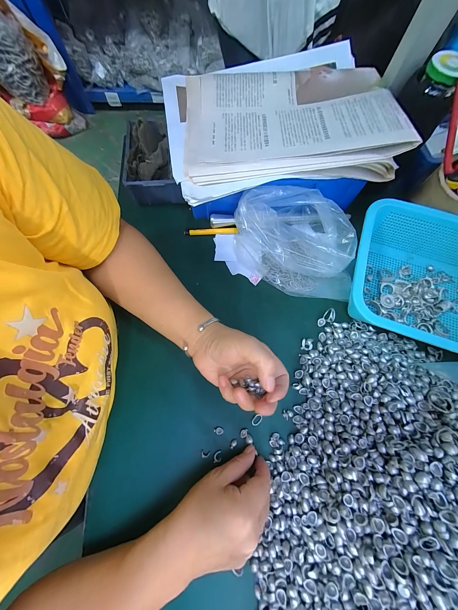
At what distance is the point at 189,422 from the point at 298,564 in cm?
18.1

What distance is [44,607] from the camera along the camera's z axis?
19.1 cm

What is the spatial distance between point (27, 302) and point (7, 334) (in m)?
0.024

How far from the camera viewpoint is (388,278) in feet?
1.143

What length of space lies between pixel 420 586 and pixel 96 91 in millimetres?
2635

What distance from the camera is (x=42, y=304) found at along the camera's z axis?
164 millimetres

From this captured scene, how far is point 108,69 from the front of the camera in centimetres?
159.1

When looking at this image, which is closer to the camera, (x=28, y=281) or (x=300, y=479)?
(x=28, y=281)

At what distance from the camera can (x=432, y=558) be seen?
19.4 centimetres

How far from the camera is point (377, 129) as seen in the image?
270 mm

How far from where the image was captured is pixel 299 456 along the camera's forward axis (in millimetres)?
268

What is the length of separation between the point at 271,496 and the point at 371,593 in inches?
4.22

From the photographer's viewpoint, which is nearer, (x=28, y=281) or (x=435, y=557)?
(x=28, y=281)

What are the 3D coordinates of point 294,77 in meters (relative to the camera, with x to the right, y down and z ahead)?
(0.096, -0.335, 0.328)

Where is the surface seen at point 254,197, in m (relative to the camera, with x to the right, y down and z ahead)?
(0.037, -0.155, 0.320)

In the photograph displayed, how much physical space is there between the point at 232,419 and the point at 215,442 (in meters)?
0.033

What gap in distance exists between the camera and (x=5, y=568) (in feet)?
0.458

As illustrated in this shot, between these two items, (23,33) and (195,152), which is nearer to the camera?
(195,152)

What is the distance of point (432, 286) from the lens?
1.131ft

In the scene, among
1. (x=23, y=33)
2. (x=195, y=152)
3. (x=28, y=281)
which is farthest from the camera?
(x=23, y=33)

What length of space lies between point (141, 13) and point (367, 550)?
253.0 centimetres

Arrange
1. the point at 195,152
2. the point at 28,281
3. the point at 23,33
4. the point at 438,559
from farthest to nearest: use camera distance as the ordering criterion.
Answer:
the point at 23,33 > the point at 195,152 > the point at 438,559 > the point at 28,281

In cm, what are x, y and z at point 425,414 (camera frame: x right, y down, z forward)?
(22.0, 12.3, 25.0)
